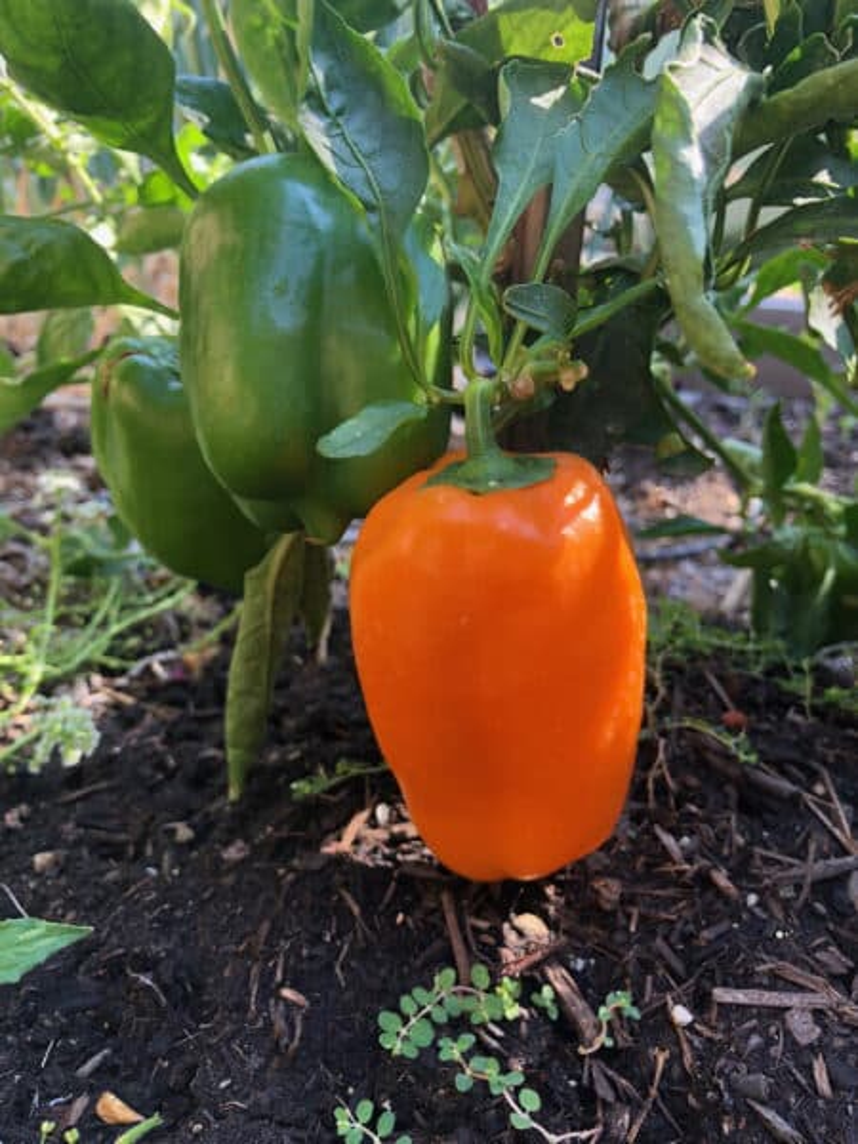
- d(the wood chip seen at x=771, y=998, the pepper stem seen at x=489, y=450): 16.2 cm
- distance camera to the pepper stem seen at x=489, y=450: 40.0 cm
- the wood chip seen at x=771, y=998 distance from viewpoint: 41.8 cm
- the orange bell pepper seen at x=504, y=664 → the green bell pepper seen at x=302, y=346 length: 9.5 cm
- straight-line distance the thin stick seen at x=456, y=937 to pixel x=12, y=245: 22.2 cm
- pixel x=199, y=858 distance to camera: 47.9 cm
